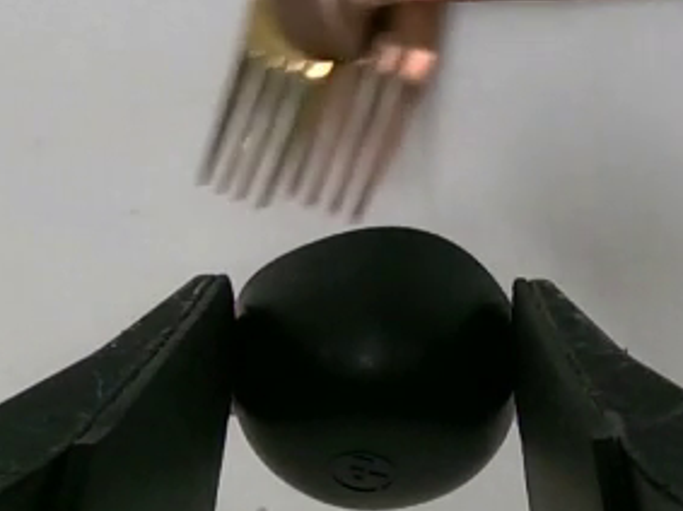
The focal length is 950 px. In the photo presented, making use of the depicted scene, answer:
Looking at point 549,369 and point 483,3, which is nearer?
point 549,369

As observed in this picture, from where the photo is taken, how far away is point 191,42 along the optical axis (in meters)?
0.239

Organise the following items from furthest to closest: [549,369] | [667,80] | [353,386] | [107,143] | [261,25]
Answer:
[107,143] > [261,25] > [667,80] > [353,386] > [549,369]

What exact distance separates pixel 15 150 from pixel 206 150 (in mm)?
65

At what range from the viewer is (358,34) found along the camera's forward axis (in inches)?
8.45

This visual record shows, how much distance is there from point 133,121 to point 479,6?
0.104 meters

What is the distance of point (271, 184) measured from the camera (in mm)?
252

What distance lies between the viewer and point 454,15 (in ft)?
0.683

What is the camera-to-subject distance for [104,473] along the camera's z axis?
0.290 ft

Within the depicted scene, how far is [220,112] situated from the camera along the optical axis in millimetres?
246

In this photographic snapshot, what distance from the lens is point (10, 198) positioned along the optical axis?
29.3cm

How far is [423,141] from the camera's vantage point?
22.8 cm

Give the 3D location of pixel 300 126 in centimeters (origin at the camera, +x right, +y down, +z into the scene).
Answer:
(-1.0, -3.3, 23.7)

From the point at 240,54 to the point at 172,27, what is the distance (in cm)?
2.0

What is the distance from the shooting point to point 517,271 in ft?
0.775

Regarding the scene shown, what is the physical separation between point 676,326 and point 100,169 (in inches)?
6.41

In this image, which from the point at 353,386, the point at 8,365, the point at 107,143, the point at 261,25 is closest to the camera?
the point at 353,386

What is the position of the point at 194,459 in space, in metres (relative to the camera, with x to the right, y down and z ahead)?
(-0.018, 0.025, 0.122)

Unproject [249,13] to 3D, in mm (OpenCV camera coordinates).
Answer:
(-22, -59, 228)

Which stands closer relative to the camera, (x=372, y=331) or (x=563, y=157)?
(x=372, y=331)

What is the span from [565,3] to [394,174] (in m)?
0.062

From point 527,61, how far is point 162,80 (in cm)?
9.8

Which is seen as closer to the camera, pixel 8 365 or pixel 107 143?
pixel 107 143
